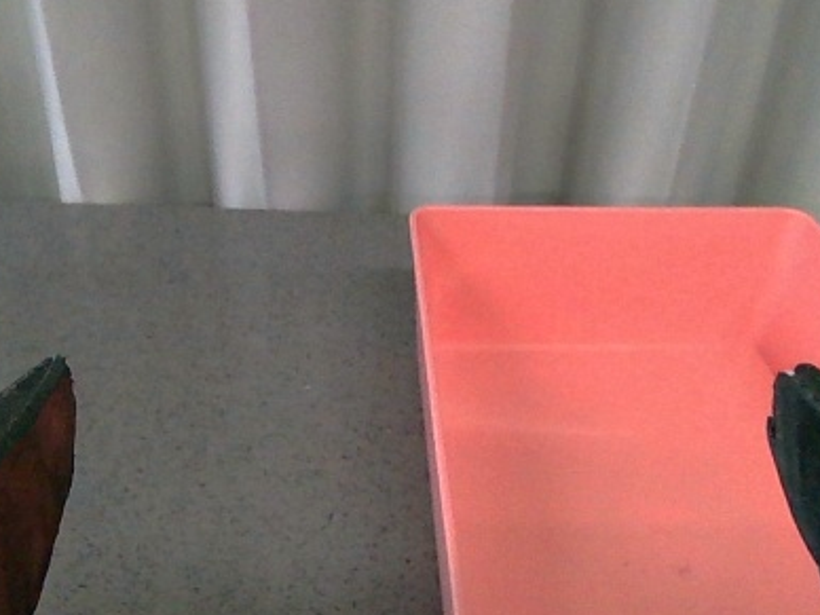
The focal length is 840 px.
What is the lateral distance, with direction, from the gripper tips to the bin located at (660,423) in millimetres? No need to be exact.
Something like 175 mm right.
Which way in the onboard image, up or down, gets the tool pointing at the bin located at (660,423)?
Down from the camera's view.
Distance the end effector must still advance to come level with the bin located at (660,423) in millimetres? No need to be exact.
279 mm from the fingertips.
